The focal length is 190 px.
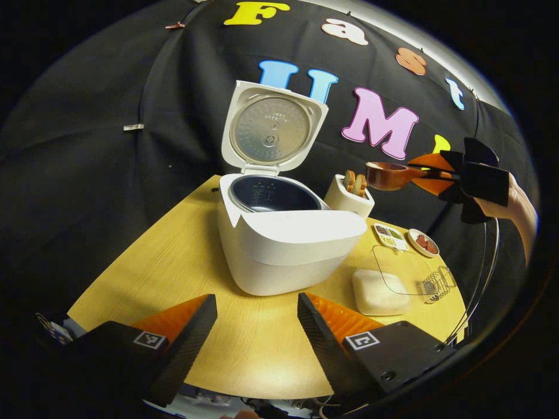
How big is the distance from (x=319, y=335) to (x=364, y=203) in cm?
49.1

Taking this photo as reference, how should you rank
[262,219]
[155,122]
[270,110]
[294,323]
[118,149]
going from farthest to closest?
[155,122] → [118,149] → [270,110] → [294,323] → [262,219]

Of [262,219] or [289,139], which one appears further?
[289,139]

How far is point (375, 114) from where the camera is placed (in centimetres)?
64.4

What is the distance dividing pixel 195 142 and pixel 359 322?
0.844 metres

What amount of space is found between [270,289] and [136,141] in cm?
84.3

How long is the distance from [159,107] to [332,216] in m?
0.835

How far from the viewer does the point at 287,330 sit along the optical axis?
272 millimetres

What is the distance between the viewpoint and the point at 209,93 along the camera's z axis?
1.931 feet

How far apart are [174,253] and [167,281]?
0.089 meters

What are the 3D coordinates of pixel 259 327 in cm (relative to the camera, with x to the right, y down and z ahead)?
(-2.8, 23.5, 26.6)

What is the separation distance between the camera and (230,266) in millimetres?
325

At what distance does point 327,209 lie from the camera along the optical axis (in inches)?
16.49

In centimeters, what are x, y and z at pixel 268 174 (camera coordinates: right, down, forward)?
(-3.0, -11.0, 51.0)

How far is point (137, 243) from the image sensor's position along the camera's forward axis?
1.130 feet

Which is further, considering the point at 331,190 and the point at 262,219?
the point at 331,190

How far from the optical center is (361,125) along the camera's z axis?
68.3 centimetres

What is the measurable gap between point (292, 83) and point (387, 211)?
82.7 centimetres

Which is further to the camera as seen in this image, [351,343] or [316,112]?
[316,112]

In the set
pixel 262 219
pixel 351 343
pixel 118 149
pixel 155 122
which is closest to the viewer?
pixel 351 343

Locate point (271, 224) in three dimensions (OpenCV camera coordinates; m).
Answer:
(-0.010, 0.022, 0.241)

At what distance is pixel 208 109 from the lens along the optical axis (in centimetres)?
62.1

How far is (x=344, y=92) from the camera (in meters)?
0.611
